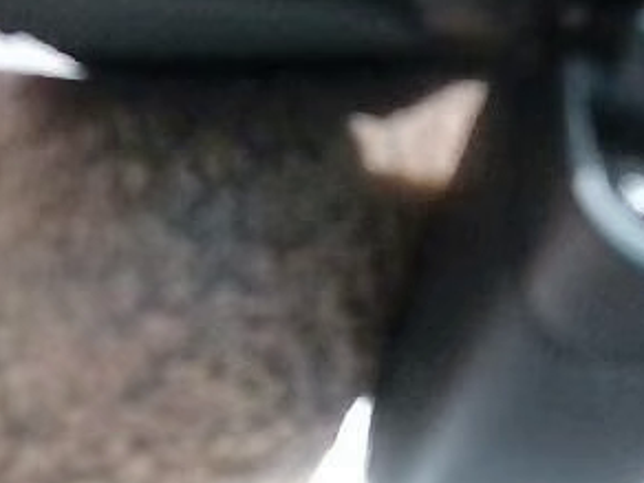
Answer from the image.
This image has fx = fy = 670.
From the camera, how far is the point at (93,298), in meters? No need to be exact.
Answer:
0.08m.
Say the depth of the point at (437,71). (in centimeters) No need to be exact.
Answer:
7cm.
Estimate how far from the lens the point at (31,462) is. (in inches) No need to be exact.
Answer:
3in.
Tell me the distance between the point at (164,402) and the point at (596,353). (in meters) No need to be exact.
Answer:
0.05m.
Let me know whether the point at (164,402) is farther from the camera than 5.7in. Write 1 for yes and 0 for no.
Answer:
0
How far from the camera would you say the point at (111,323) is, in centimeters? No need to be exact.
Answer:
8cm.
